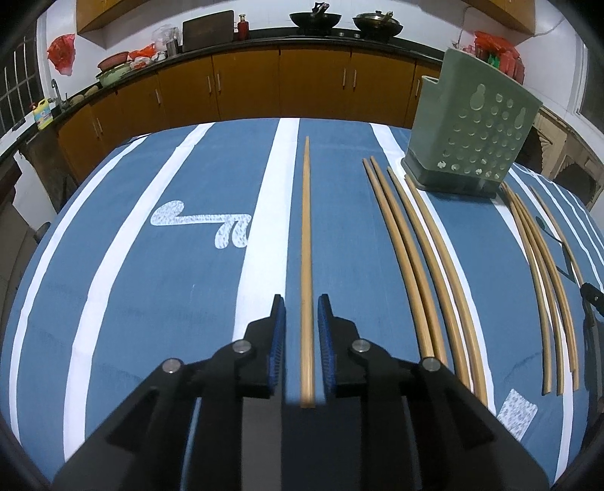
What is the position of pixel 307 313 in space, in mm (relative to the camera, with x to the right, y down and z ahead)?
(3, 37, 125)

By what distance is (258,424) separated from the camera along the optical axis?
0.09 metres

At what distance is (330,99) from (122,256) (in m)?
1.31

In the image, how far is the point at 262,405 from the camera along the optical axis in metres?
0.09

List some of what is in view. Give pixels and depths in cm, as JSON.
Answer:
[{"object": "chopstick", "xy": [306, 264], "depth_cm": 14.7}, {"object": "blue cloth", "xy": [132, 283], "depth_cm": 13.3}]

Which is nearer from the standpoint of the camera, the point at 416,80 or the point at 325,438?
the point at 325,438

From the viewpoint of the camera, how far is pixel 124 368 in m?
0.10

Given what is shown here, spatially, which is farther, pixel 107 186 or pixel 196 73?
pixel 196 73

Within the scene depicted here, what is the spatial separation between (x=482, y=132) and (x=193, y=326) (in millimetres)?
273

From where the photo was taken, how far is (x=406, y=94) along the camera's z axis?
3.362 feet

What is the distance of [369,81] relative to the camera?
995 mm

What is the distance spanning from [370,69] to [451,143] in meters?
1.18

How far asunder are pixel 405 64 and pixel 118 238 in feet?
4.66

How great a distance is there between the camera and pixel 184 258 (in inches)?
5.82

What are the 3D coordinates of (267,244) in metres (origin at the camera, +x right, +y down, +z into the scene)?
(-0.023, -0.001, 0.156)

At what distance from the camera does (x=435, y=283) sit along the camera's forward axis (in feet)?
0.45

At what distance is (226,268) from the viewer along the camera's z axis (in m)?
0.14
